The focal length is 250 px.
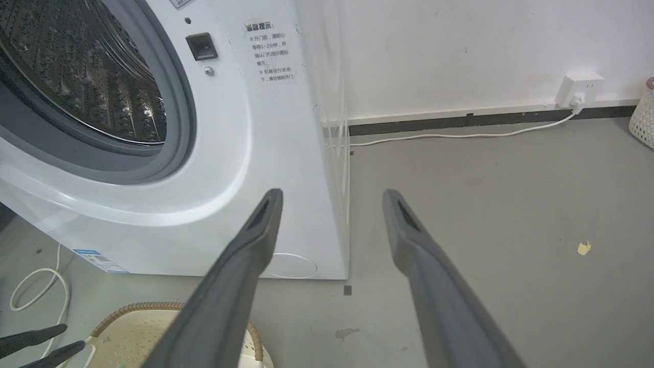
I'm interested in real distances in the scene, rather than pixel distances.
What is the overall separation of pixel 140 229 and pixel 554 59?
3.510 ft

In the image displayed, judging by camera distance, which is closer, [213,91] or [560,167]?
[213,91]

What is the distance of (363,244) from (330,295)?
0.462 ft

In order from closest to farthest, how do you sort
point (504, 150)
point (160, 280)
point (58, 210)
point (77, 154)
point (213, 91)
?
point (213, 91) < point (77, 154) < point (58, 210) < point (160, 280) < point (504, 150)

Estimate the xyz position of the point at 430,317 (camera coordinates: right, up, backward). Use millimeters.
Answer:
(27, -36, -65)

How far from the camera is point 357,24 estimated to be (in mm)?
655

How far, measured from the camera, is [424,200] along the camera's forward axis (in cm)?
66.1

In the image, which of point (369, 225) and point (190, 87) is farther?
point (369, 225)

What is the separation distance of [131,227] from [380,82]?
0.713 m

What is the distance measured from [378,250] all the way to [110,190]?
1.733 ft

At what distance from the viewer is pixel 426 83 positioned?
0.743 m

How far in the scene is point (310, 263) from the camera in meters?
0.469

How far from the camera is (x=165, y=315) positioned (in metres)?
0.408

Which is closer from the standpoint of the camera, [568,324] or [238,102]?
[238,102]

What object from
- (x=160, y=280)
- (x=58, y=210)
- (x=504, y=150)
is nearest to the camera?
(x=58, y=210)

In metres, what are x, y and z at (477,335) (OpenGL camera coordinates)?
(0.035, -0.035, -0.056)

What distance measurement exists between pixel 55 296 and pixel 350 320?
2.526ft

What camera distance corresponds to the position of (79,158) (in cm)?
37.0

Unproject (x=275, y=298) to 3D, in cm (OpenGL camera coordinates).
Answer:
(-10.9, -25.3, -53.7)

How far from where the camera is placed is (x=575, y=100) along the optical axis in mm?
710

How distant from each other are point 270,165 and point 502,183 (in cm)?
64.4

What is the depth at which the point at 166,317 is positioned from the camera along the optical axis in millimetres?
409

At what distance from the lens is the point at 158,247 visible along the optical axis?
0.476 meters
